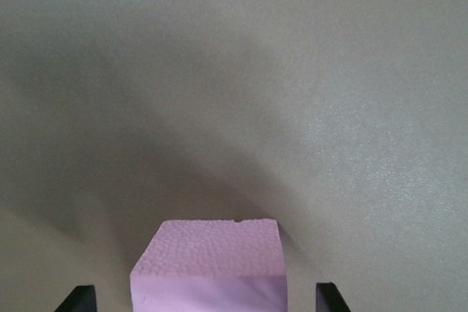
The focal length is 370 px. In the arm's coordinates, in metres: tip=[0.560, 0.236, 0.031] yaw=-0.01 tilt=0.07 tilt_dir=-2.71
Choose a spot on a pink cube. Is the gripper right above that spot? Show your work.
Pink cube: at (211, 306)
Where the gripper would land: (207, 288)
Offset right in the image ~ 0.005 m
Offset up in the image ~ 0.007 m (measured in the arm's xy plane; from this camera angle, the point appears below the landing spot)
Image right, in the arm's axes = (cos(yaw), sin(yaw)) = (cos(-0.01), sin(-0.01)) = (1.000, -0.010)
Image up, in the arm's axes = (-sin(yaw), cos(yaw)) = (0.010, 1.000)
Move = offset right * image right + offset up * image up = 0.005 * (1.000, -0.010) + 0.007 * (0.010, 1.000) = (0.005, 0.007) m
Target = tip + move = (0.560, 0.236) + (0.005, 0.007) = (0.565, 0.243) m
Distance to move = sqrt(0.005**2 + 0.007**2) = 0.009 m
Lined up (within 0.02 m)? 0.009 < 0.02, so yes
